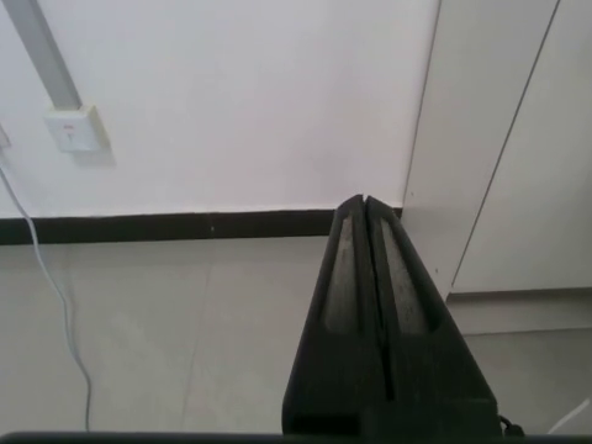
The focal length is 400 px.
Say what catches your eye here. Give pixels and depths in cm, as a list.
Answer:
- floor (160, 333): 58.0 cm

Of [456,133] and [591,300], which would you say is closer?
[456,133]

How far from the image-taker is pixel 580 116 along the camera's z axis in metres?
0.308

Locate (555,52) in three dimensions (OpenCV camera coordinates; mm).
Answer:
(186, -122, 271)

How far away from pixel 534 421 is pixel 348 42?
0.538 metres

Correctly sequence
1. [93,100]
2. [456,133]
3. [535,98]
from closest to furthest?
[535,98] → [456,133] → [93,100]

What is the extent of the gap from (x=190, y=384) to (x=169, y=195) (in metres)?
0.272

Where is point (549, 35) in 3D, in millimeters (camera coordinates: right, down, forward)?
(176, -130, 263)

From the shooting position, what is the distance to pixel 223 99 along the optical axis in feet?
1.723

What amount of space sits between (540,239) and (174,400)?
1.581 feet

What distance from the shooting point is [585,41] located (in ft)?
0.876

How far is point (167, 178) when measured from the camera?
60.1 cm

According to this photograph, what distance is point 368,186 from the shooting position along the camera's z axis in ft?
2.046

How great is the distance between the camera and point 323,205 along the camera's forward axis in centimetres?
64.0

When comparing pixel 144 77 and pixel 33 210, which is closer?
pixel 144 77

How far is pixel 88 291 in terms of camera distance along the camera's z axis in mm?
625

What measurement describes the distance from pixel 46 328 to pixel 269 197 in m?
0.366

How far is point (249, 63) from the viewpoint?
497mm
